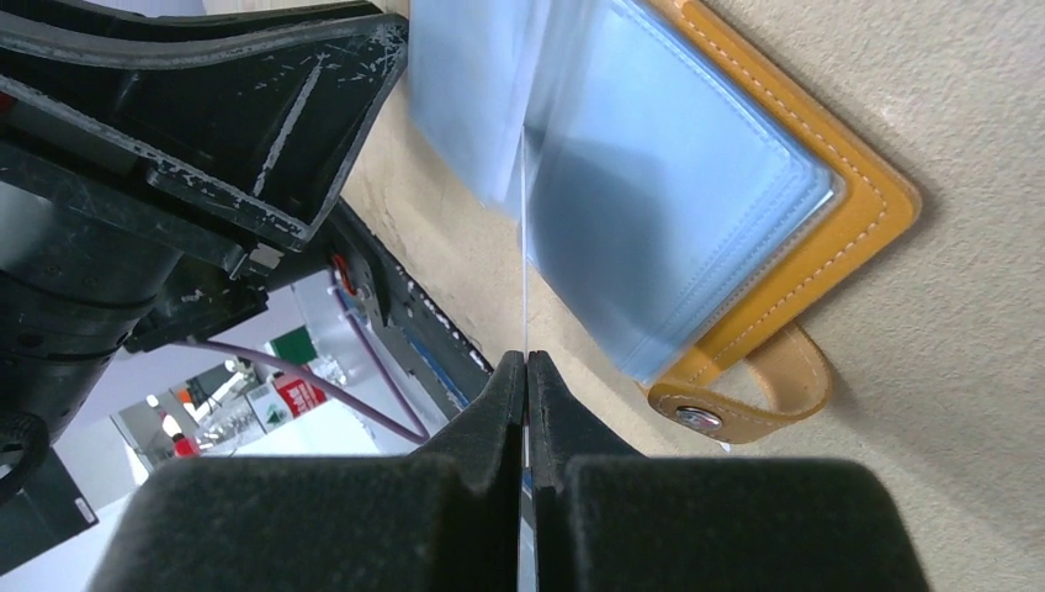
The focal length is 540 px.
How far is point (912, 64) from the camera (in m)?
0.082
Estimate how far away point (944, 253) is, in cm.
9.1
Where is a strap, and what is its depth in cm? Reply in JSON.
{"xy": [785, 363], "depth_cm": 12.3}
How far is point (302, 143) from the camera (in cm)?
17.6
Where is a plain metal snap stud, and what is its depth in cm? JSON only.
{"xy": [698, 418], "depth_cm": 12.4}
